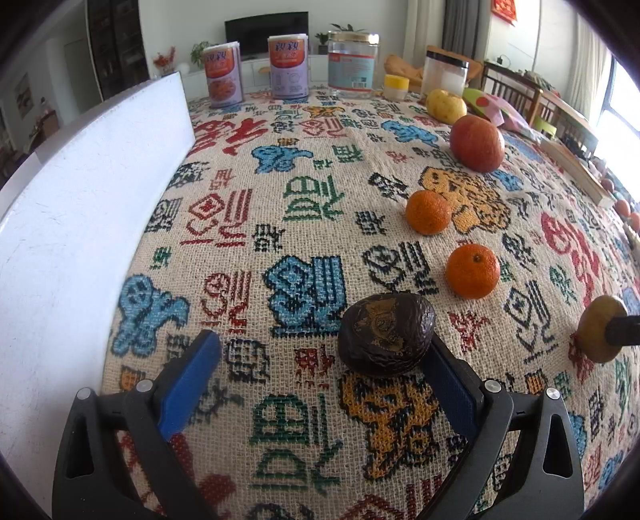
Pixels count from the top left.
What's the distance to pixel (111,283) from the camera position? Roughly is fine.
Approx. 118 millimeters
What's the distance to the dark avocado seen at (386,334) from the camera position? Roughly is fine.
Approx. 88 millimeters
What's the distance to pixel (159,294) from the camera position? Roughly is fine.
Approx. 129 millimeters
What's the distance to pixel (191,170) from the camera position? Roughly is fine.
Approx. 212 millimeters
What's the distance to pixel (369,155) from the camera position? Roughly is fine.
Approx. 217 millimeters
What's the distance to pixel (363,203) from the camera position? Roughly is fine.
Approx. 175 millimeters
